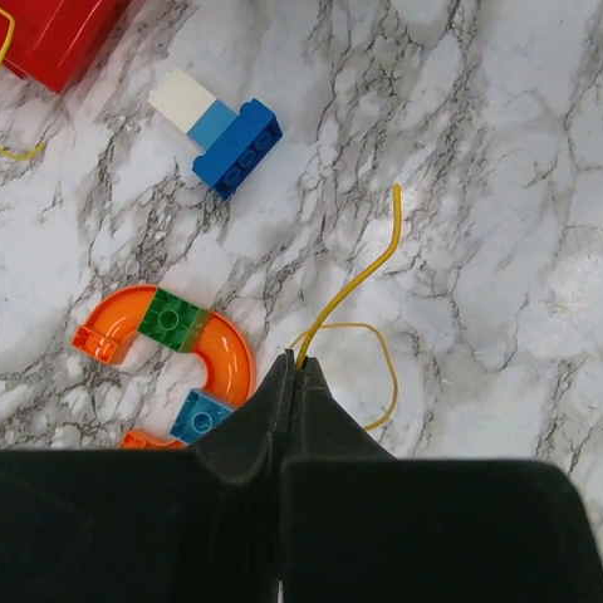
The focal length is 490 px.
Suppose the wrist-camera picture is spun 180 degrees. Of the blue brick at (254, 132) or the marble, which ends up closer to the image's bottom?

the blue brick

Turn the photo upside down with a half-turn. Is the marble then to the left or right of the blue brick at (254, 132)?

left

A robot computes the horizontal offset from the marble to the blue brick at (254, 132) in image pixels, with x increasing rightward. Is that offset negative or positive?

negative

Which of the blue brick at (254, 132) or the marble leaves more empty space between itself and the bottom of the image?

the blue brick

